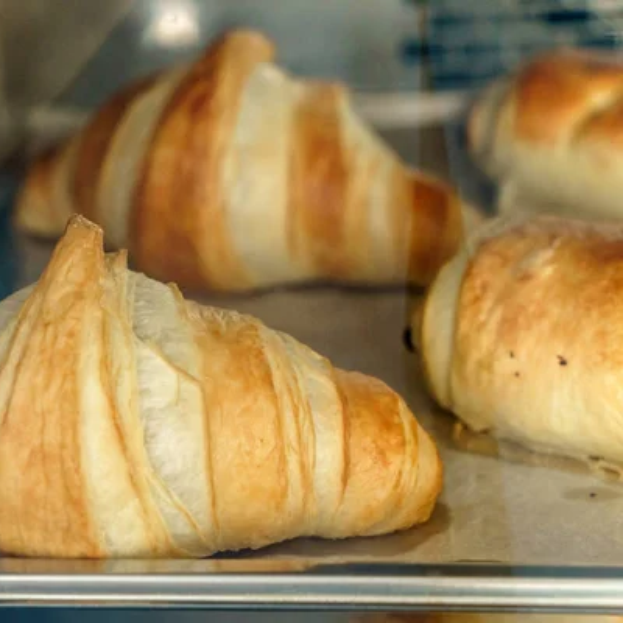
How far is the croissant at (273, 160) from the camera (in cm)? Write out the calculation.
Edges: (93, 116), (460, 244)
Physical size ≈ 12.1 cm
Apparent size = √((460 − 93)² + (244 − 116)²) = 389 px
Focal length ≈ 2490 px
Distance from the camera = focal length × physical size / apparent size = 2490 × 12.1 / 389 = 77.5 cm
